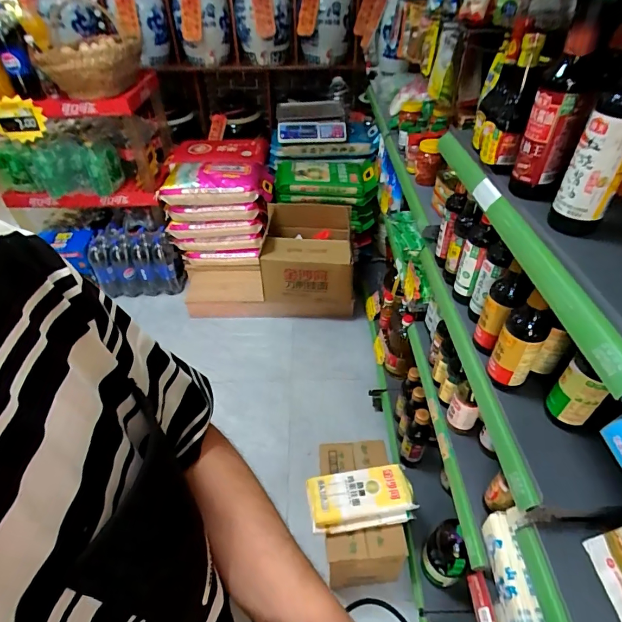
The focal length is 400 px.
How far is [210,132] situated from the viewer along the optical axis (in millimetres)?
2427

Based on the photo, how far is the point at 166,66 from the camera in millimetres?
2240

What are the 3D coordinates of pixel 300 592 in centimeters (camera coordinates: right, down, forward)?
(-0.7, 20.3, 28.7)

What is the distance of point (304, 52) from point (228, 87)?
0.507 m

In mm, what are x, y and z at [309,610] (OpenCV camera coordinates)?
(-1, 210, 279)

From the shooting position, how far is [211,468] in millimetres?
339

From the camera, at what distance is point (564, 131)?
22.28 inches

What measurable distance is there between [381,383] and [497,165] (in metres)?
1.038

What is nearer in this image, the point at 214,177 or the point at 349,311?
the point at 214,177

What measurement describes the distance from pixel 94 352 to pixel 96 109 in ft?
5.535

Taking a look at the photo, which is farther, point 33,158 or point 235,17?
point 235,17

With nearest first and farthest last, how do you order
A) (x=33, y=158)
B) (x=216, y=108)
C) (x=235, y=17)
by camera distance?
(x=33, y=158)
(x=235, y=17)
(x=216, y=108)

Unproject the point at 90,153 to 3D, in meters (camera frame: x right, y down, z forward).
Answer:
(-0.953, -0.678, 1.718)

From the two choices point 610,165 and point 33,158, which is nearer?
point 610,165

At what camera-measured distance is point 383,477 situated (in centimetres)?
108.5

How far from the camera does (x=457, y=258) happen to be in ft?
2.882

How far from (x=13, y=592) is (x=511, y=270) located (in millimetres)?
726

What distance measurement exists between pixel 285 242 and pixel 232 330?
1.897 feet

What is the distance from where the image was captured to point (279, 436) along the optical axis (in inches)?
61.47

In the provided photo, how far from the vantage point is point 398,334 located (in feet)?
4.873

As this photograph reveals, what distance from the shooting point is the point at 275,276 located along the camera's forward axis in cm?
180.7

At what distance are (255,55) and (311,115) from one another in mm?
731

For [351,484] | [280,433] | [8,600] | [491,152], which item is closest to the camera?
[8,600]
